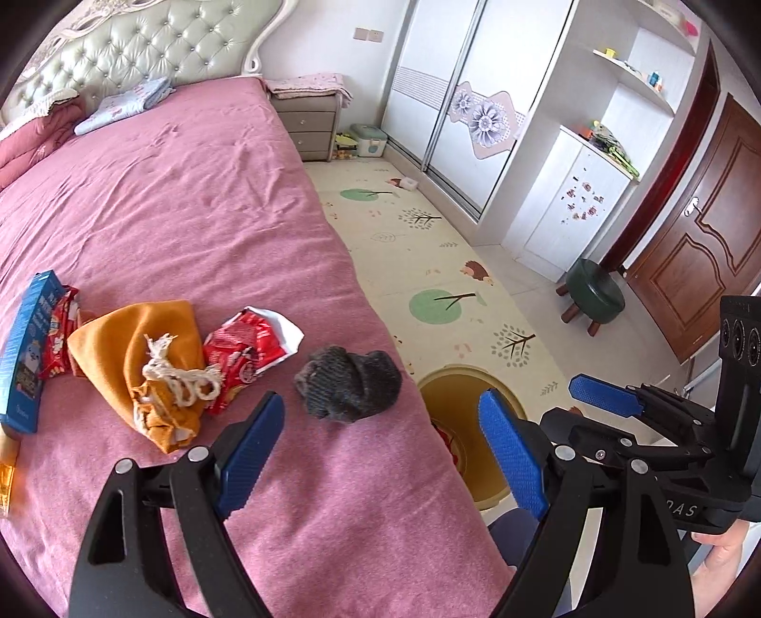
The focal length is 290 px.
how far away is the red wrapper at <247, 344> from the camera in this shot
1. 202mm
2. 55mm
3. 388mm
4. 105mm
1
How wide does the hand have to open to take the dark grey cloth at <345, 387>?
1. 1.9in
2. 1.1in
1
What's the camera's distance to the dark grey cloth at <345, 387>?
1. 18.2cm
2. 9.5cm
1
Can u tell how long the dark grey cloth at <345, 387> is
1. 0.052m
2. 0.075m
2
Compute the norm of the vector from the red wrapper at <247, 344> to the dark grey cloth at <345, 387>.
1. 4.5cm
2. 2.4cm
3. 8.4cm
3
